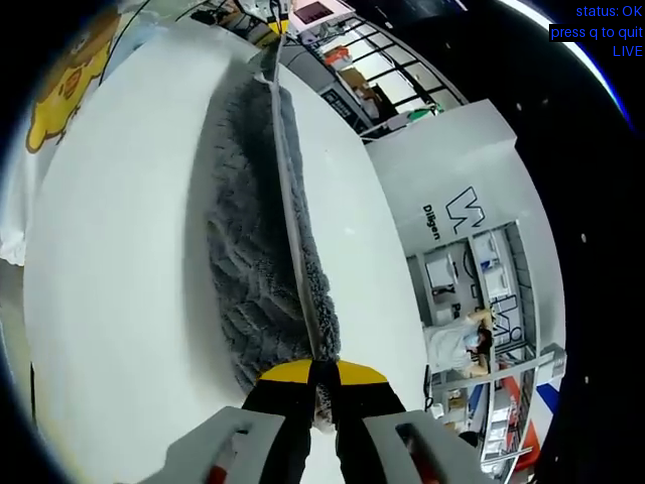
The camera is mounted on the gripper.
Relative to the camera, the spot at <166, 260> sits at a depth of 0.17 m.
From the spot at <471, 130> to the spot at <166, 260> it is 3.12 m.
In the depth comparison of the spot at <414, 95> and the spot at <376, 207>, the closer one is the spot at <376, 207>.
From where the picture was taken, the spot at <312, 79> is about 1.60 m away.
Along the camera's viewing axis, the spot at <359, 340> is 0.41 m out.
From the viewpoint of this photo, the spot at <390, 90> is 2.97 m away.
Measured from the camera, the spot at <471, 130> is 1.86 m away.
